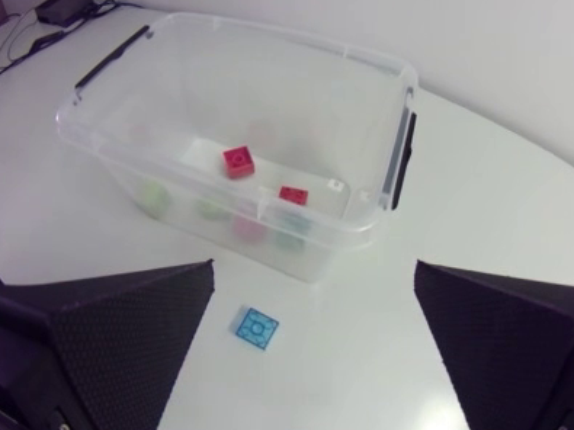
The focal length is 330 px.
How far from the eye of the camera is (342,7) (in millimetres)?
474

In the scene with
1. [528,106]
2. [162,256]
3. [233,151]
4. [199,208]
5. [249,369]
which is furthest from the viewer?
[528,106]

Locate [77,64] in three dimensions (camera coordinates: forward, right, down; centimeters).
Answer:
(56.1, -46.7, -31.0)

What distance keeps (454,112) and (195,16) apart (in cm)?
42.5

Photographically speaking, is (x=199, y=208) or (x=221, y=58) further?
(x=221, y=58)

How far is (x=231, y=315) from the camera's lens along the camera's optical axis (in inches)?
12.91

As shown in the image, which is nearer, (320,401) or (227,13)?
(320,401)

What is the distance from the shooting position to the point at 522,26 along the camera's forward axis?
1.095 ft

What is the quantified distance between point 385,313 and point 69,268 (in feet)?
1.24

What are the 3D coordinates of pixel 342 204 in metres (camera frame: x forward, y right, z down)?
(0.395, 0.066, -0.013)

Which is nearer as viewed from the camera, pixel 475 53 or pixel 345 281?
pixel 345 281

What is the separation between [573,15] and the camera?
264 mm

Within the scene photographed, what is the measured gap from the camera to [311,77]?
0.31m

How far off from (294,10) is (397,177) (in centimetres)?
46.4

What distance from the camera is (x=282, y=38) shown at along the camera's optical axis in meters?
0.29

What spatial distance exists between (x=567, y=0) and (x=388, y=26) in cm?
30.2

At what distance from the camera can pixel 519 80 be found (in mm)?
405

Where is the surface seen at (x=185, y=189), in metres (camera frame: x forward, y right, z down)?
(0.206, -0.066, -0.015)

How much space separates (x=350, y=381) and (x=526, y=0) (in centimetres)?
53.7

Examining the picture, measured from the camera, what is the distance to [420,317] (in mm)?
323

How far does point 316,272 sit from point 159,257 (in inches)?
7.06

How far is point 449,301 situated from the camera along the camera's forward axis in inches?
3.15

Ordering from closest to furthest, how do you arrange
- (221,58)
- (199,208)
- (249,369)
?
(199,208)
(249,369)
(221,58)
